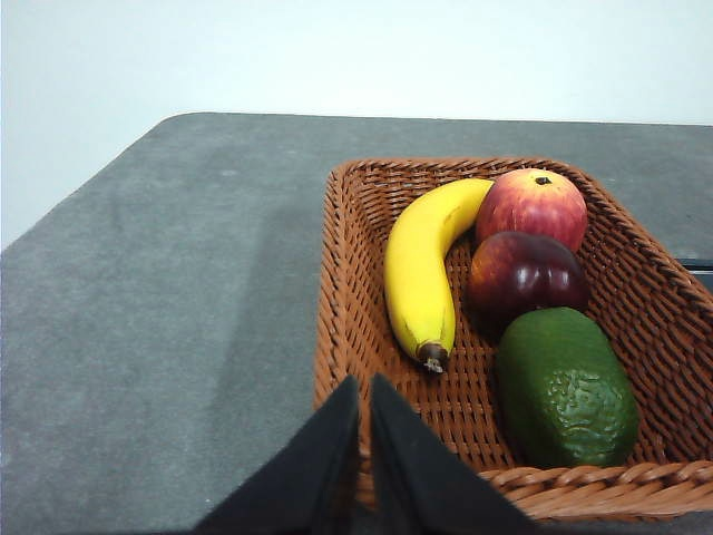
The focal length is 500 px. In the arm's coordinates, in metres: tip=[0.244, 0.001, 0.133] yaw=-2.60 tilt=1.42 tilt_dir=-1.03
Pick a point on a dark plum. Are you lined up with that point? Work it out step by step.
Dark plum: pixel (524, 273)
Going straight down, the gripper lands: below the picture
Error right in the picture ~ 0.084 m
Error up in the picture ~ 0.141 m
Picture right, in the arm's axes = (cos(yaw), sin(yaw)) = (cos(-2.60), sin(-2.60)) = (-0.857, -0.516)
Picture up, in the arm's axes = (-sin(yaw), cos(yaw)) = (0.516, -0.857)
Move = error right * picture right + error up * picture up = 0.084 * (-0.857, -0.516) + 0.141 * (0.516, -0.857) = (0.001, -0.164) m
Target = tip + move = (0.244, 0.001) + (0.001, -0.164) = (0.245, -0.163) m
Distance to move = sqrt(0.001**2 + (-0.164)**2) = 0.164 m
Lined up (within 0.02 m)? 0.164 >= 0.02, so no
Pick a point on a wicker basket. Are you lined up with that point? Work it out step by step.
Wicker basket: pixel (347, 290)
Going straight down, the gripper lands: below the picture
Error right in the picture ~ -0.010 m
Error up in the picture ~ 0.124 m
Picture right, in the arm's axes = (cos(yaw), sin(yaw)) = (cos(-2.60), sin(-2.60)) = (-0.857, -0.516)
Picture up, in the arm's axes = (-sin(yaw), cos(yaw)) = (0.516, -0.857)
Move = error right * picture right + error up * picture up = -0.010 * (-0.857, -0.516) + 0.124 * (0.516, -0.857) = (0.073, -0.101) m
Target = tip + move = (0.244, 0.001) + (0.073, -0.101) = (0.317, -0.100) m
Distance to move = sqrt(0.073**2 + (-0.101)**2) = 0.125 m
Lined up (within 0.02 m)? 0.125 >= 0.02, so no
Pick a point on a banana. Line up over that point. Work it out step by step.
Banana: pixel (422, 269)
Going straight down, the gripper lands: below the picture
Error right in the picture ~ 0.032 m
Error up in the picture ~ 0.160 m
Picture right, in the arm's axes = (cos(yaw), sin(yaw)) = (cos(-2.60), sin(-2.60)) = (-0.857, -0.516)
Picture up, in the arm's axes = (-sin(yaw), cos(yaw)) = (0.516, -0.857)
Move = error right * picture right + error up * picture up = 0.032 * (-0.857, -0.516) + 0.160 * (0.516, -0.857) = (0.055, -0.154) m
Target = tip + move = (0.244, 0.001) + (0.055, -0.154) = (0.299, -0.153) m
Distance to move = sqrt(0.055**2 + (-0.154)**2) = 0.164 m
Lined up before moving (within 0.02 m)? 0.164 >= 0.02, so no
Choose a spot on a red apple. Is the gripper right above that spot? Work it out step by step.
Red apple: pixel (535, 205)
Going straight down, the gripper lands: below the picture
Error right in the picture ~ 0.105 m
Error up in the picture ~ 0.200 m
Picture right, in the arm's axes = (cos(yaw), sin(yaw)) = (cos(-2.60), sin(-2.60)) = (-0.857, -0.516)
Picture up, in the arm's axes = (-sin(yaw), cos(yaw)) = (0.516, -0.857)
Move = error right * picture right + error up * picture up = 0.105 * (-0.857, -0.516) + 0.200 * (0.516, -0.857) = (0.013, -0.226) m
Target = tip + move = (0.244, 0.001) + (0.013, -0.226) = (0.257, -0.225) m
Distance to move = sqrt(0.013**2 + (-0.226)**2) = 0.226 m
Lined up (within 0.02 m)? 0.226 >= 0.02, so no
